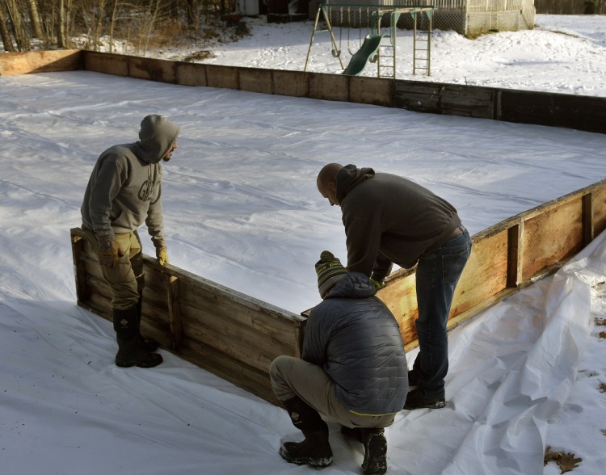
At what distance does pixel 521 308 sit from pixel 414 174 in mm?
3138

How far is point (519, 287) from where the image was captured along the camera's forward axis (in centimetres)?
543

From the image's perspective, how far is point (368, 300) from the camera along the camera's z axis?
3.30 meters

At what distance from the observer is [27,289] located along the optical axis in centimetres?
549

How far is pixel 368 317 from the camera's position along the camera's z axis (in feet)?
10.6

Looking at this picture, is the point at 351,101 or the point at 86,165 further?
the point at 351,101

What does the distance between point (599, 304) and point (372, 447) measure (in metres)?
2.52

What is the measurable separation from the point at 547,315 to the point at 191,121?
751 cm

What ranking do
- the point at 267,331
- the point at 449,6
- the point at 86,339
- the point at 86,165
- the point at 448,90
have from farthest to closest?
the point at 449,6 > the point at 448,90 > the point at 86,165 > the point at 86,339 > the point at 267,331

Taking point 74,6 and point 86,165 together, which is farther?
point 74,6

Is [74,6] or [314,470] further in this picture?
[74,6]

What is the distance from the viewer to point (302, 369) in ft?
11.1

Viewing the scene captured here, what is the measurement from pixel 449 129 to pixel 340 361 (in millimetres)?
7498

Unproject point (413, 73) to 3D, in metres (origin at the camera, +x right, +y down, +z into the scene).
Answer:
(2.74, -4.09, 18.67)

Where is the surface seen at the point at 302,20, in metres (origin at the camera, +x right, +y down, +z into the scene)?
(-0.01, -8.00, 27.67)

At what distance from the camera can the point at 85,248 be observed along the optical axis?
5.18 meters

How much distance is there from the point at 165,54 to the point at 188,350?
21657 mm

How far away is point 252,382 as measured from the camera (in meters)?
4.19

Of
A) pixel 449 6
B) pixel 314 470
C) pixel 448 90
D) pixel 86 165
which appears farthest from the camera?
pixel 449 6

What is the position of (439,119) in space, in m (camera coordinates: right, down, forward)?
(1.98, -1.71, 10.91)

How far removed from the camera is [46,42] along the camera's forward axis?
2333 cm

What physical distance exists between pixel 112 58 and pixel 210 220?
10.8 m

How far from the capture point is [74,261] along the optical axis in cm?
522
